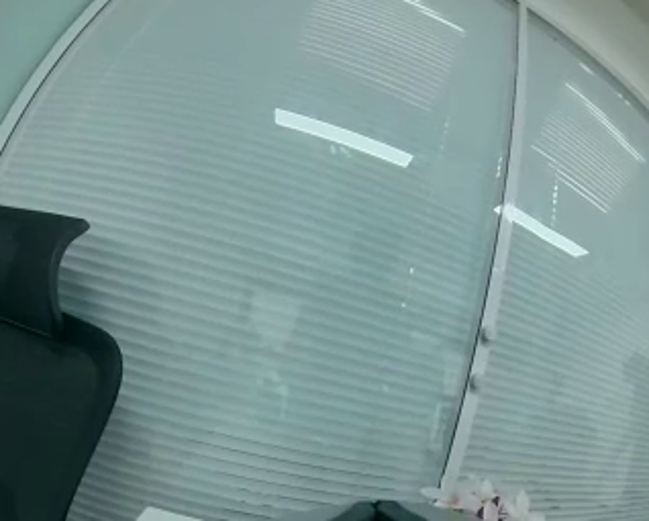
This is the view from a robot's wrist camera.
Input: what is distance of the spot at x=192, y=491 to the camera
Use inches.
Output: 16.6in
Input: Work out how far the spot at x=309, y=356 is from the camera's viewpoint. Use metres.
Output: 0.505m
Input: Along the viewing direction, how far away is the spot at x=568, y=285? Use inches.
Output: 24.0in
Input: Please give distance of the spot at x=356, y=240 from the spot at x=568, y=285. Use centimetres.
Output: 52.7cm
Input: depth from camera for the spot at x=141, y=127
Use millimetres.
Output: 588mm
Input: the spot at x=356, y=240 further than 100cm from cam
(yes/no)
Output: No
